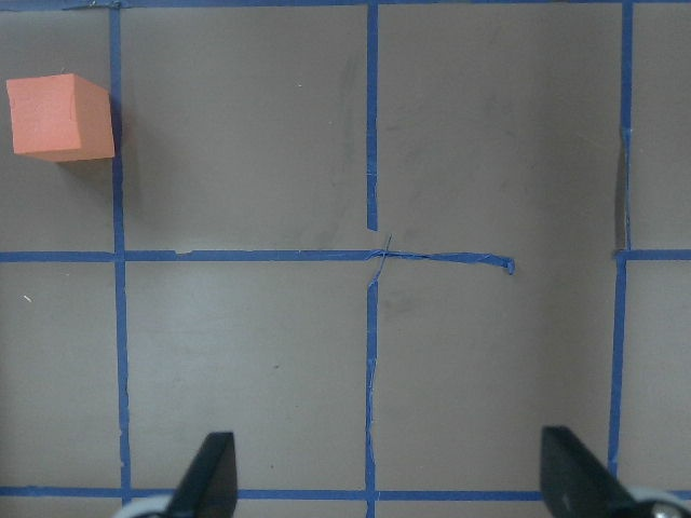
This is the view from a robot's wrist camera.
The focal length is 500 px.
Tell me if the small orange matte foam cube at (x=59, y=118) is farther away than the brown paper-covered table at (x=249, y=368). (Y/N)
N
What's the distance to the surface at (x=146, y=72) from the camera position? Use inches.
I'd estimate 18.7 in.
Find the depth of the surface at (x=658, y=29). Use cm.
46.2 cm.
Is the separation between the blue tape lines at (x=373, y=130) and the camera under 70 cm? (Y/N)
Y
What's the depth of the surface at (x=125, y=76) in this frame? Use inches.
18.7 in or so.
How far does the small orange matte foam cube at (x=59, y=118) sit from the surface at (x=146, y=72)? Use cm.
Straight line: 9.5 cm.
